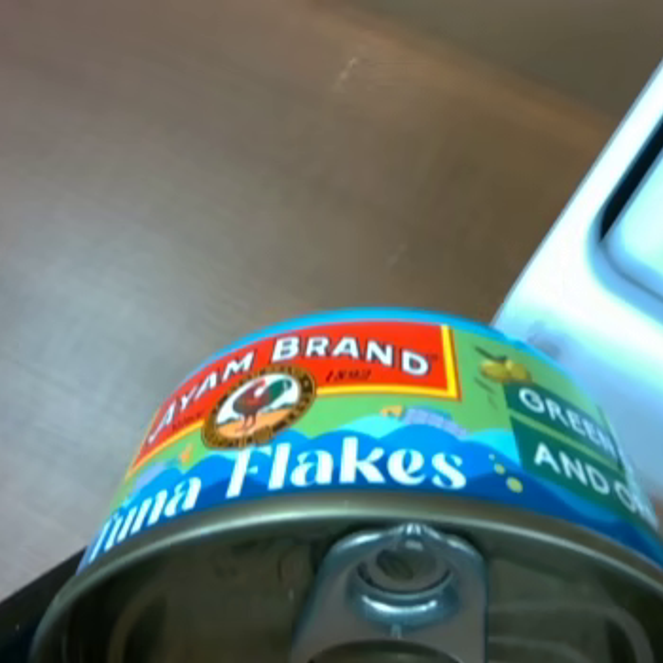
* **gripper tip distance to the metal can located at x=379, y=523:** 4.5 centimeters.
